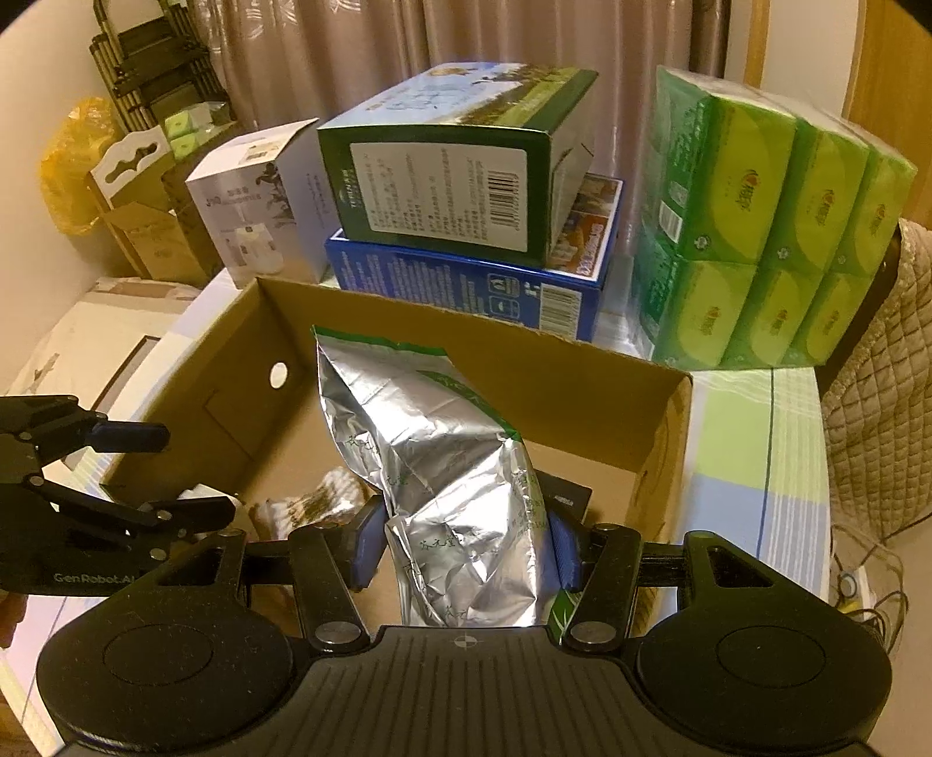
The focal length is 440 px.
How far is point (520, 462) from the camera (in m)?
0.135
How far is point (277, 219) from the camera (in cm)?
42.2
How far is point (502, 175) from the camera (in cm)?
29.2
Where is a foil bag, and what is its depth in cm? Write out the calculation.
Location: (443, 484)
Endpoints: (383, 494), (521, 441)
Size in the image = √((521 - 383)² + (494 - 441)²) = 148 px
Real size ≈ 4.6 cm
Depth = focal length × real size / size in the image = 440 × 4.6 / 148 = 13.7 cm
